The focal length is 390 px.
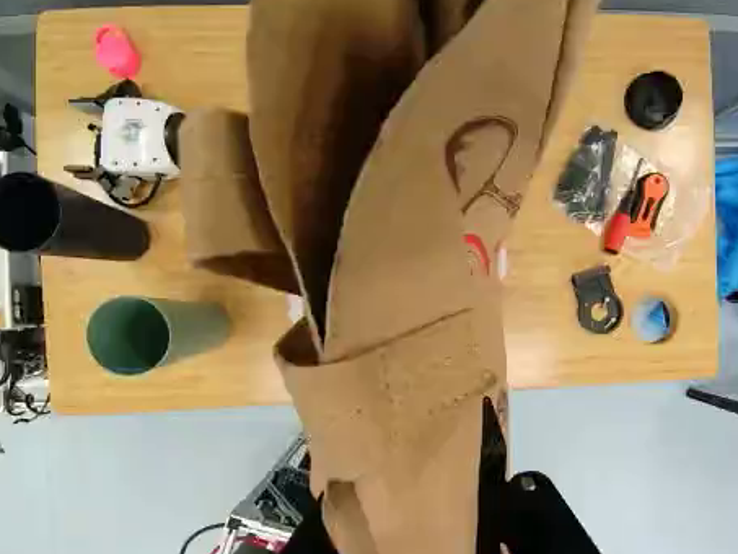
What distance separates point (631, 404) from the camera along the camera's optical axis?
1.19 m

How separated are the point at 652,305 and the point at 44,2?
1089mm

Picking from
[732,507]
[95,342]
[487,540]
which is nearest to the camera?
[487,540]

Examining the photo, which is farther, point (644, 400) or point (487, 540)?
point (644, 400)

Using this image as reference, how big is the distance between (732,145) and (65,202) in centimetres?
169.3

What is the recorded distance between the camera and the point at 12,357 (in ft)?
3.18

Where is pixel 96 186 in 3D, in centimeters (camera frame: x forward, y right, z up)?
(67.3, -39.5, 12.9)

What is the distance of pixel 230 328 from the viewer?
0.64 metres

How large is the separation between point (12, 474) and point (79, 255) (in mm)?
1350

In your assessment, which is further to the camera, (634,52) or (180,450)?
(180,450)

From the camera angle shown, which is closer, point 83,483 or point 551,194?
point 551,194

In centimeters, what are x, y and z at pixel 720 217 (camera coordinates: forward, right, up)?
(108.8, 112.2, 20.1)

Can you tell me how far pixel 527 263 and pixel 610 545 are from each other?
1.26 m

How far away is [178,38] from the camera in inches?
26.77

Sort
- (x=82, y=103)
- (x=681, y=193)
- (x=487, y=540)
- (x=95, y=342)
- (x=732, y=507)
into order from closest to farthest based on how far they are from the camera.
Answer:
1. (x=487, y=540)
2. (x=95, y=342)
3. (x=681, y=193)
4. (x=82, y=103)
5. (x=732, y=507)

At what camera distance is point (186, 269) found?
2.144ft

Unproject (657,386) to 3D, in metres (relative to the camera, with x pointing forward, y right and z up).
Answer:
(1.187, 1.009, -0.383)

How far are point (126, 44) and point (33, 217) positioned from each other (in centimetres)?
29.0

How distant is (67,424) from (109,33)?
1252 mm

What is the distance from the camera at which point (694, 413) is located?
45.85 inches

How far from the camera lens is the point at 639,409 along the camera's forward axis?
3.901 feet

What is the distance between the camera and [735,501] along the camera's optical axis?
43.97 inches

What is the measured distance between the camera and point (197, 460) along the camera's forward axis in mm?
1341
